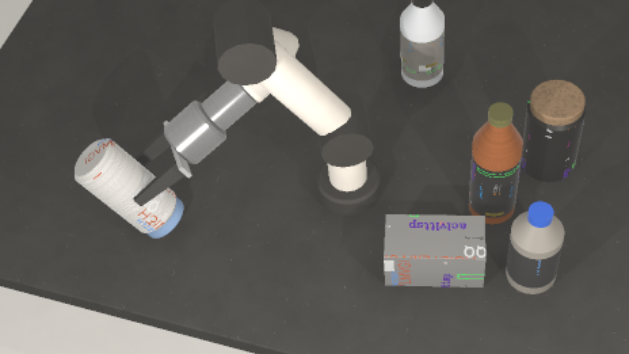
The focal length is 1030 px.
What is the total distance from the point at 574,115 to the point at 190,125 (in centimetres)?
49.6

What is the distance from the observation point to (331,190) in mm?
1414

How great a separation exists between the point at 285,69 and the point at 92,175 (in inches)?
11.76

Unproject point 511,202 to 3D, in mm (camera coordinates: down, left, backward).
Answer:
(35, -264, -1375)

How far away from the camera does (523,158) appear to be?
142.7 cm

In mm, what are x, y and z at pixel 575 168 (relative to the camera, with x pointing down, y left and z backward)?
(-11, -367, -1444)

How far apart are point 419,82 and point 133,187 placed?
0.471 meters

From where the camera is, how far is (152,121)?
1566mm

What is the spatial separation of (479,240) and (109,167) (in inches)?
19.05

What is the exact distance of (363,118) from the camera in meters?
1.328

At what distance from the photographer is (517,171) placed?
1326mm

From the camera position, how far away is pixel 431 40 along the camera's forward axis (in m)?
1.483

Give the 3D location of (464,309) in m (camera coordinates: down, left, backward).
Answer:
(0.172, -0.194, -1.323)

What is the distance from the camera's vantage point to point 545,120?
52.53 inches

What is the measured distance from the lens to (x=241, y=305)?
1356mm

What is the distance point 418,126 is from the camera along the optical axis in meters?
1.514

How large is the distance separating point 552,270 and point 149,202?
533 millimetres
